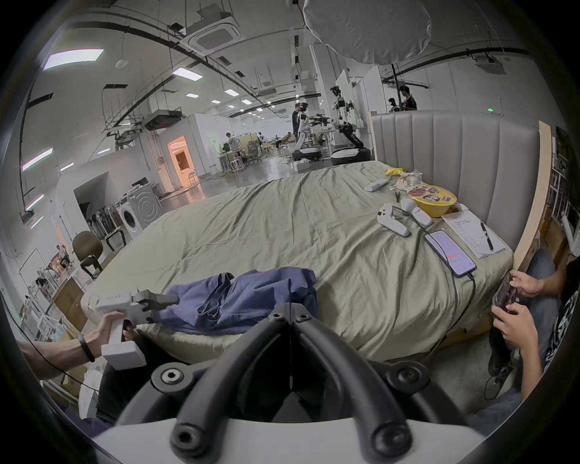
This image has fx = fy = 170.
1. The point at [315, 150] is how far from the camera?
381.0 centimeters
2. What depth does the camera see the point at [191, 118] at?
527.3 centimeters
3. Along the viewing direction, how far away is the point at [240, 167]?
562.2 centimeters
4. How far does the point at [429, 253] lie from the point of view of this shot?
33.0 centimeters
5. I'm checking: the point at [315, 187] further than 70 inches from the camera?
No
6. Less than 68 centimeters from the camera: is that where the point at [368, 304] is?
Yes
